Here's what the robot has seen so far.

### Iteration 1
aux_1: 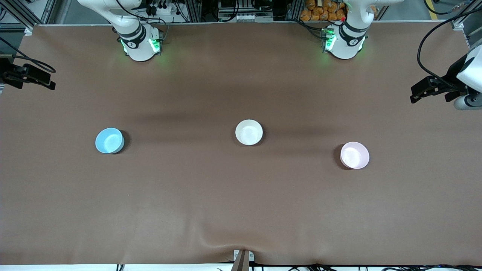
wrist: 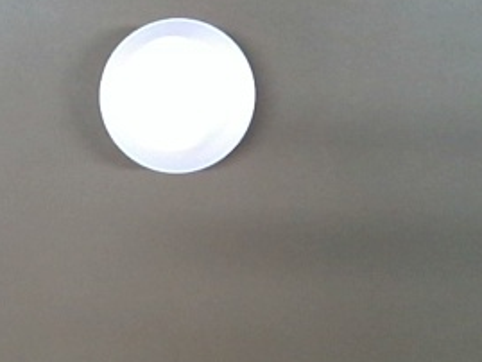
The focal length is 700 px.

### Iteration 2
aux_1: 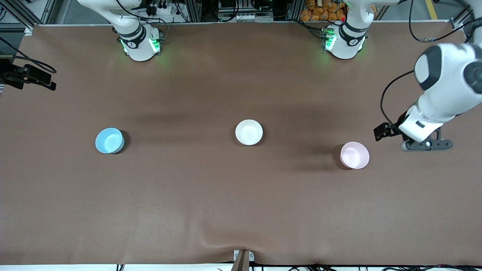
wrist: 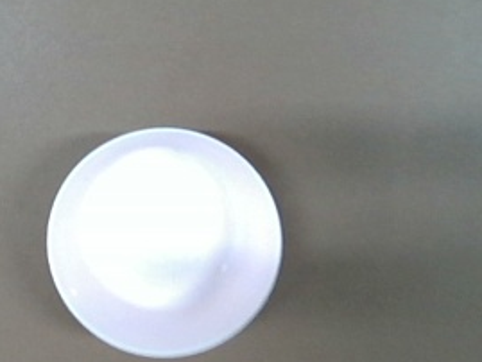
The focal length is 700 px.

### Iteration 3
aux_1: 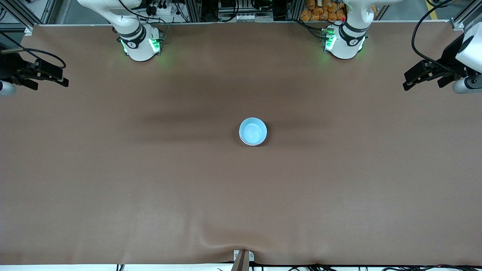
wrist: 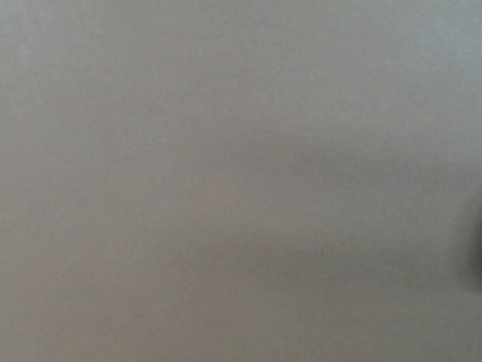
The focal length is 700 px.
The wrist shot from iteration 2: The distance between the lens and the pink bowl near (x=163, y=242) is 39 cm.
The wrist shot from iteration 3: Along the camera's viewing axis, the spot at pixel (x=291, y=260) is 66 cm out.
